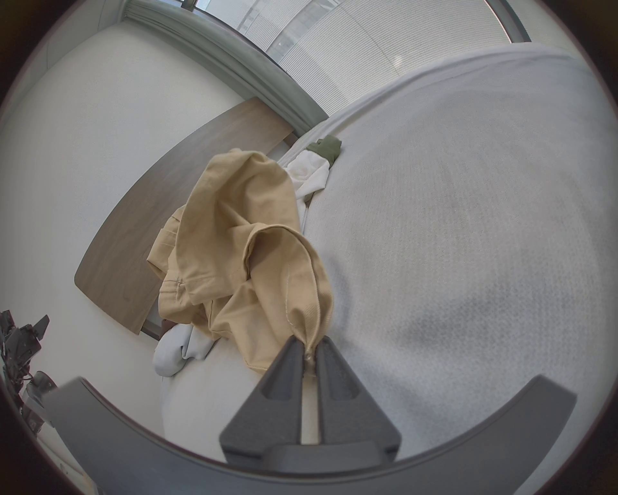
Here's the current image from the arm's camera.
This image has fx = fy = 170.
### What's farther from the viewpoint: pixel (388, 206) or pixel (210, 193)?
pixel (210, 193)

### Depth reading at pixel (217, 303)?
0.139m

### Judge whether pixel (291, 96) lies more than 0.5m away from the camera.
yep

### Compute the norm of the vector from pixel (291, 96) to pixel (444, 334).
1.281m

